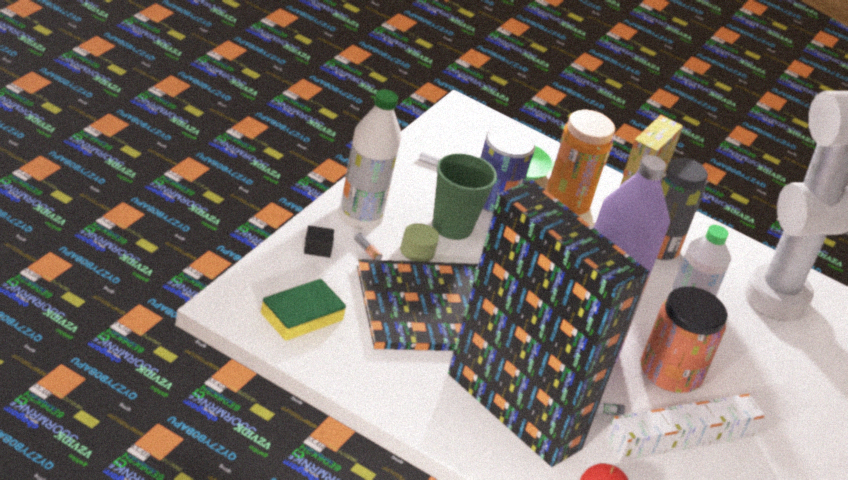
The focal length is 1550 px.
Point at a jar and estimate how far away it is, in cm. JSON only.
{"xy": [581, 160], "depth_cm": 222.8}
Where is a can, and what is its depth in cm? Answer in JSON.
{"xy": [507, 159], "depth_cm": 220.0}
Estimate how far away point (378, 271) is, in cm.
209.1
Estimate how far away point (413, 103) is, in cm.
377.9
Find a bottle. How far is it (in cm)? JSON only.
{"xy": [705, 261], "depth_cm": 211.8}
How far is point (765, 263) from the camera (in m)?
2.24
